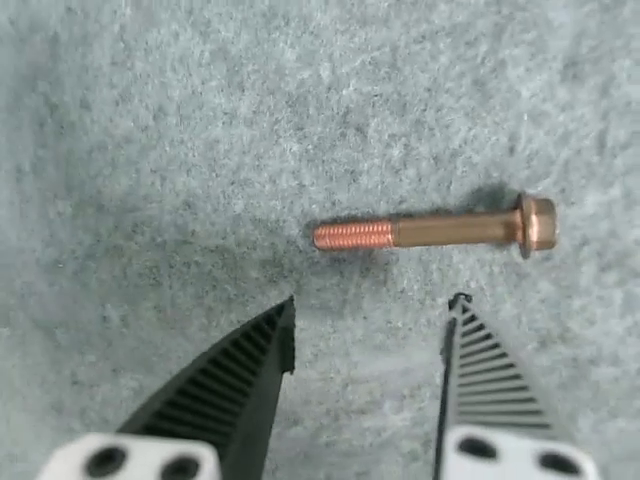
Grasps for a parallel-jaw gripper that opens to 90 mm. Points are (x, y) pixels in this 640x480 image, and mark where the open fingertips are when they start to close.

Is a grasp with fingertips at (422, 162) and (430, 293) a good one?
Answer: Yes

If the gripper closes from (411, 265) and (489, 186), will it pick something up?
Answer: No

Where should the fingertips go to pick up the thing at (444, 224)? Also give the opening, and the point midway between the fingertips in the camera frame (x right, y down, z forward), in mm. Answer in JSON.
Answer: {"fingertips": [[438, 173], [459, 279]], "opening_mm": 35, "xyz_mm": [41, -4, 144]}

